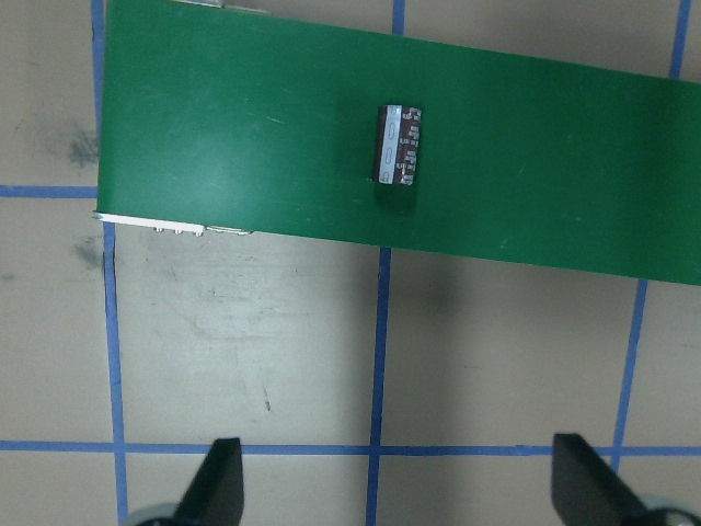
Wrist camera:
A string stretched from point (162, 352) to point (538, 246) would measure 33.6 cm.
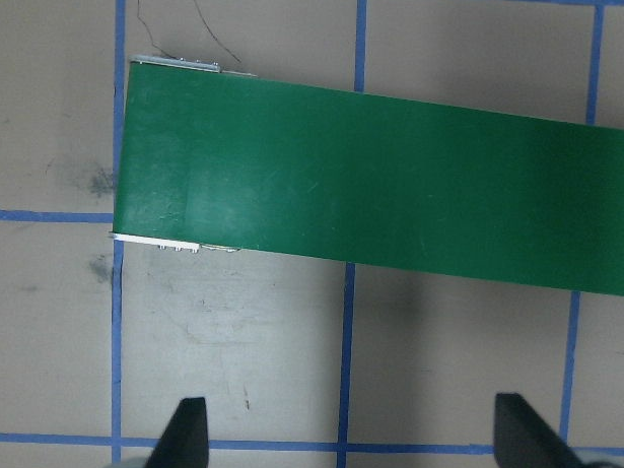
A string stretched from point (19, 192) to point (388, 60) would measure 39.9 cm.
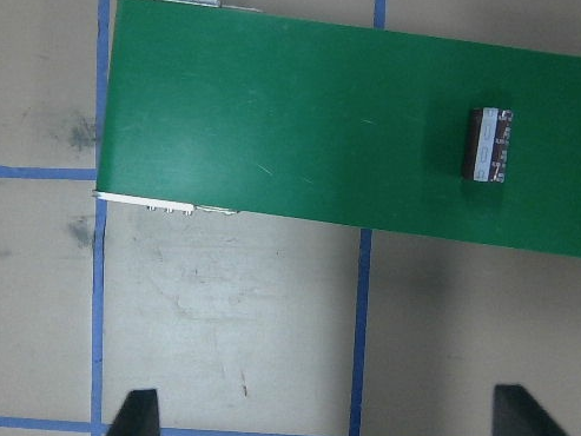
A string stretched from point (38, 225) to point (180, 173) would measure 17.0 cm.
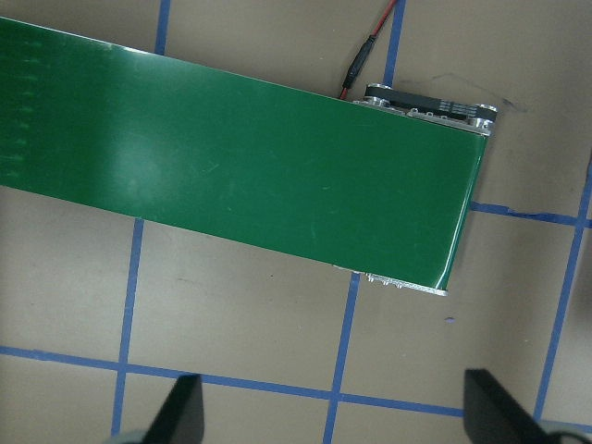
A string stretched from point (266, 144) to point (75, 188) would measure 18.3 cm.
